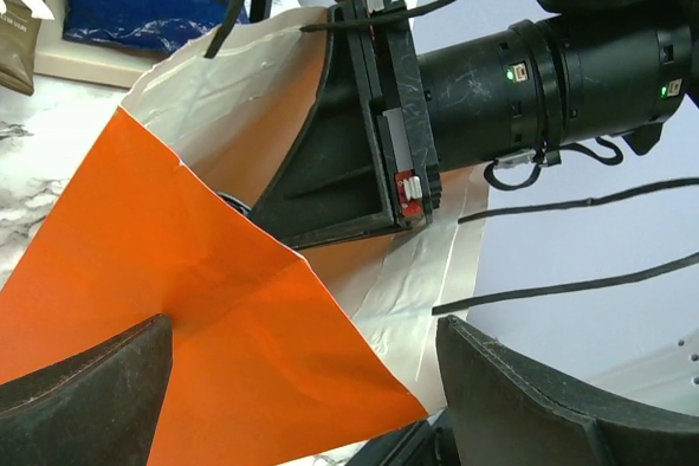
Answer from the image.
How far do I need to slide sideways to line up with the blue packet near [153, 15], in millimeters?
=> 152 to the left
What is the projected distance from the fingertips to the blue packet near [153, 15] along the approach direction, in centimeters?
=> 37.3
